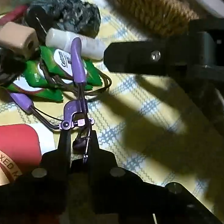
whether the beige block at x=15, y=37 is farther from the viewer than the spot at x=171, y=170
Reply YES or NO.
NO

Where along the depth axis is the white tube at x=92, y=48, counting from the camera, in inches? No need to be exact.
6

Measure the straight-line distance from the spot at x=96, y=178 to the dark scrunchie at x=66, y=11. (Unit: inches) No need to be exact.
6

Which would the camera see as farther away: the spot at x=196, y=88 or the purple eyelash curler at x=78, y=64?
spot at x=196, y=88

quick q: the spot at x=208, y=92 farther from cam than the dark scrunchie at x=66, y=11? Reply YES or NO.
YES

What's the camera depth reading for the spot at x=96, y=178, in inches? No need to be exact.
3

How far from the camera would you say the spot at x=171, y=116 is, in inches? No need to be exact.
7

